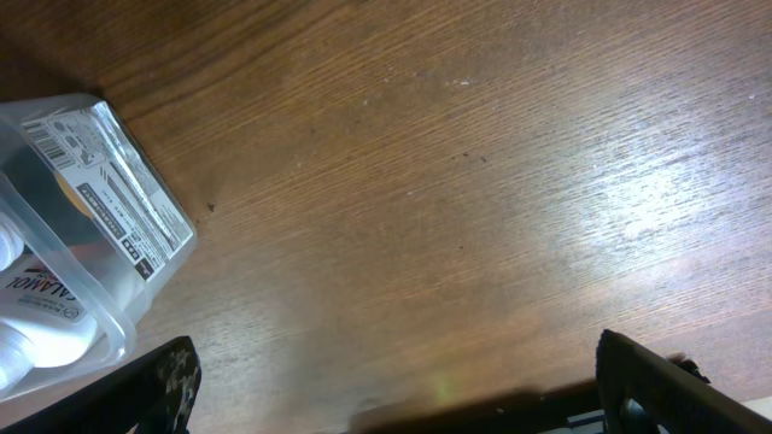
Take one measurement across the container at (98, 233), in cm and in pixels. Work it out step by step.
True size ≈ 14.4 cm
Opposite edges: (98, 99), (98, 369)
Size in the image = 369 - 99 = 270 px
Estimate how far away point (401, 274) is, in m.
0.273
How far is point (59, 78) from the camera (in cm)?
22.7
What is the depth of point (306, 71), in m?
0.218
